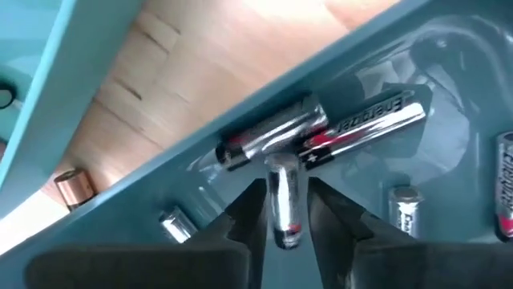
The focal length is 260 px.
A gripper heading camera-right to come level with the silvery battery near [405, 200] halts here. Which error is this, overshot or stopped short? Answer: stopped short
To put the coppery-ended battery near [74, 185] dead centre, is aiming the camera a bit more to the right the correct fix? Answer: no
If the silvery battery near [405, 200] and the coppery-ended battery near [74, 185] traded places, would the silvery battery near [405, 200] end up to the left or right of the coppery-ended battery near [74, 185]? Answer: left
